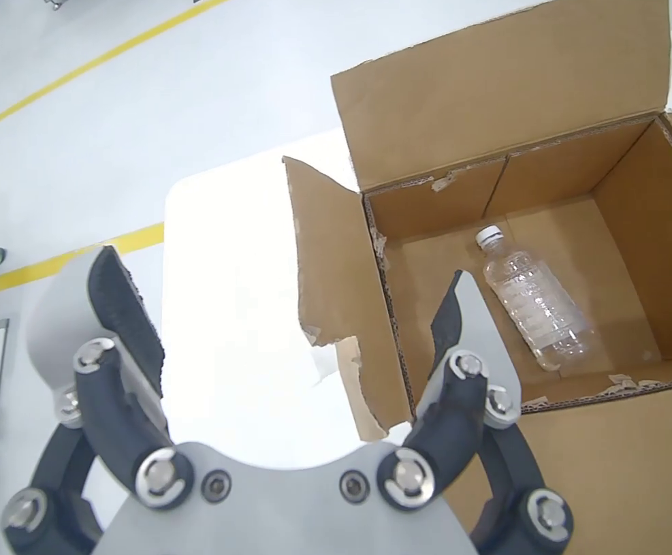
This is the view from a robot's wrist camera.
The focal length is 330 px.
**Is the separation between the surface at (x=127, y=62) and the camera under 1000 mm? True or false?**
false

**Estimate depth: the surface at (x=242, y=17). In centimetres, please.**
163.6 cm from the camera.

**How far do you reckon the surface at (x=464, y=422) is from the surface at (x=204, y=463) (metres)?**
Roughly 0.059 m.

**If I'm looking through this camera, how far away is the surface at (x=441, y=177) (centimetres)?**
It's roughly 36.3 cm from the lens.

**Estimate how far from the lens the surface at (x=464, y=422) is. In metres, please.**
About 0.081 m from the camera.

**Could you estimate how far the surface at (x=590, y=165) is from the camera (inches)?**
It's about 15.4 in away.

